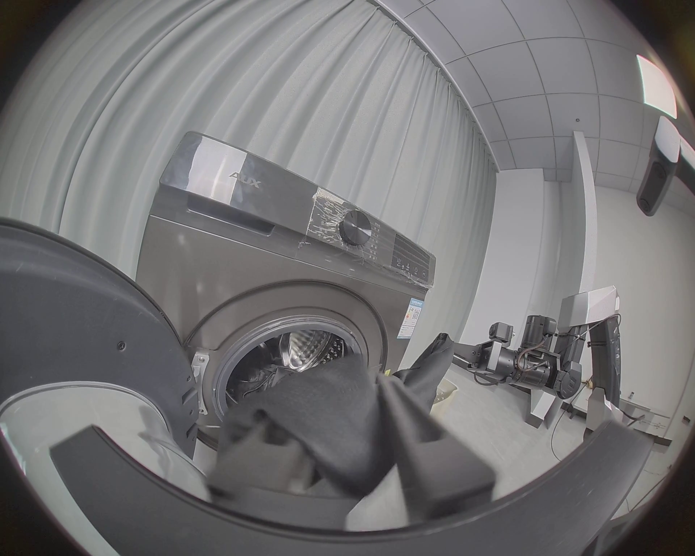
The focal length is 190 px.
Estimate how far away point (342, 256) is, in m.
0.322
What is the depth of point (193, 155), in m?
0.173
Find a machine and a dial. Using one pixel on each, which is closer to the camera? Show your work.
Machine: pixel (273, 278), depth ~ 27.1 cm
Dial: pixel (356, 228), depth ~ 31.2 cm
Depths: 27.1 < 31.2
Closer: machine
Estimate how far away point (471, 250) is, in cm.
185.6
